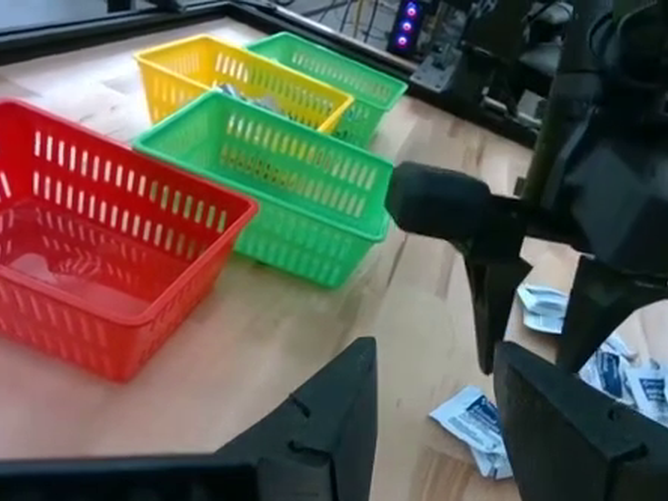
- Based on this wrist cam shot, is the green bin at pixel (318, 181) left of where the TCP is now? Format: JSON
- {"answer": true}
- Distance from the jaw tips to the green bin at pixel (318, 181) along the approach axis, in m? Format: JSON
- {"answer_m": 0.298}
